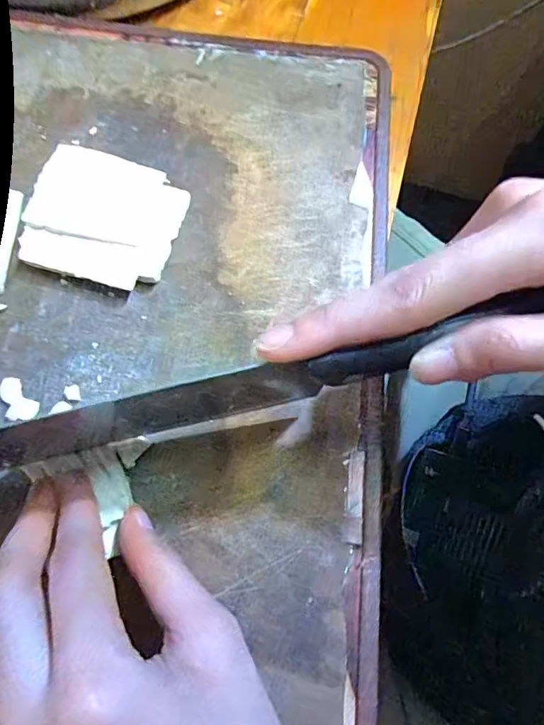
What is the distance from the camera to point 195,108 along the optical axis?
10.57 inches

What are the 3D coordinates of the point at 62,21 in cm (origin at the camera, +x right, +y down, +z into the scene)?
(-11.9, -19.4, 28.4)

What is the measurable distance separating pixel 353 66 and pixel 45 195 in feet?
0.599

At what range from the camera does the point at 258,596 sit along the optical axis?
0.191m

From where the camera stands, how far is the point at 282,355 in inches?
5.55

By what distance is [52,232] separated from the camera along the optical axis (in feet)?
0.737

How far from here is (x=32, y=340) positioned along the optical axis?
220mm

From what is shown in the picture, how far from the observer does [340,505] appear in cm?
20.4

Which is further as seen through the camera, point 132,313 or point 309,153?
point 309,153

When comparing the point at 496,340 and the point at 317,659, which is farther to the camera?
the point at 317,659

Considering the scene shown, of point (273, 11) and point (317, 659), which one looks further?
point (273, 11)

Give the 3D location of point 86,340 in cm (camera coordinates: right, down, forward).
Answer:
(-8.2, -1.0, 22.1)

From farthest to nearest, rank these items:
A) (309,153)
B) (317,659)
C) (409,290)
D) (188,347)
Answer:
(309,153) > (188,347) > (317,659) > (409,290)

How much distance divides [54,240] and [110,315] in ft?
0.137

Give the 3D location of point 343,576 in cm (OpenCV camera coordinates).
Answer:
(2.8, 8.3, 19.4)

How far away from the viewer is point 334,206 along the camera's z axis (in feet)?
0.828

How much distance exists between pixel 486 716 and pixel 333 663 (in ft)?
0.574

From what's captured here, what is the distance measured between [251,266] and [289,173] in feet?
0.194

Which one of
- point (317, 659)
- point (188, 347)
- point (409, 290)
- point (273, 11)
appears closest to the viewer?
point (409, 290)

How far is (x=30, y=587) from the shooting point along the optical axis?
0.490 ft

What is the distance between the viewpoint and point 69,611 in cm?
13.7

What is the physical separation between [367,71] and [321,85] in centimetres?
2.8

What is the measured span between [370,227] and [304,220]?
0.108ft
